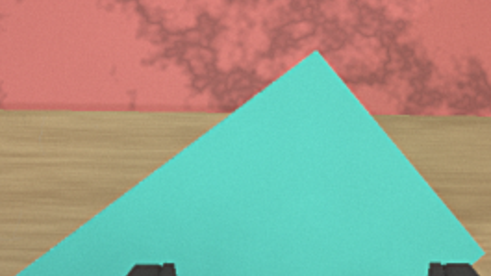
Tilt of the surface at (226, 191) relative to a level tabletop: 0 deg
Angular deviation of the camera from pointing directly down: 11 deg
